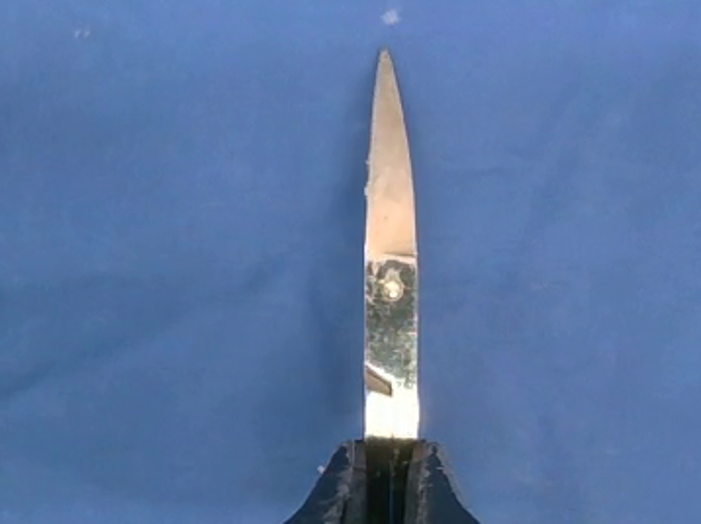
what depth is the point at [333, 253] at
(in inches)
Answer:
6.6 inches
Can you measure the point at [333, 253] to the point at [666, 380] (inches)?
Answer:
3.3 inches
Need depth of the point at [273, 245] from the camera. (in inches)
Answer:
6.6 inches
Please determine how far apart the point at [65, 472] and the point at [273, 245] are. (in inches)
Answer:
2.9 inches
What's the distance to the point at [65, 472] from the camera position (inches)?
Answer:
7.1 inches
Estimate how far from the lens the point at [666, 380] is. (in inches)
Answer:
6.8 inches
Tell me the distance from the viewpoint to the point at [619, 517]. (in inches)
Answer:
7.1 inches
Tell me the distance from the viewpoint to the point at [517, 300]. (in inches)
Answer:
6.7 inches
